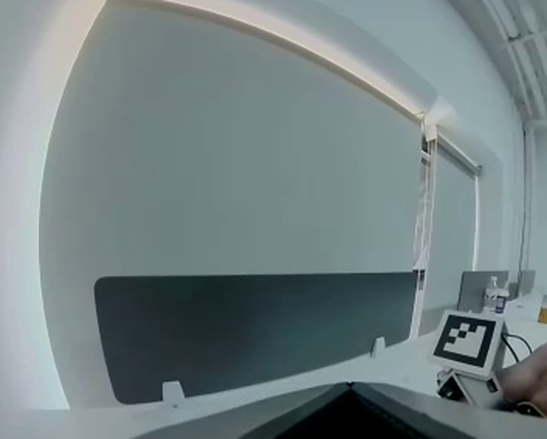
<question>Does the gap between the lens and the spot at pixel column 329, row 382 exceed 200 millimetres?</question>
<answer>Yes.</answer>
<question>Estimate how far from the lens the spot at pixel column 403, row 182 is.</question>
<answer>~945 millimetres.</answer>
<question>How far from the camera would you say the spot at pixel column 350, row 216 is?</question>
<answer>~811 millimetres.</answer>
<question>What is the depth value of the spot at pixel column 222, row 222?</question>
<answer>~641 millimetres.</answer>
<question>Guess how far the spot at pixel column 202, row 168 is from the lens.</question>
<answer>~633 millimetres.</answer>
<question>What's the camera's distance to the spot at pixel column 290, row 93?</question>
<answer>~751 millimetres.</answer>
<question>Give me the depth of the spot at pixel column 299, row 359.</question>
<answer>~477 millimetres.</answer>
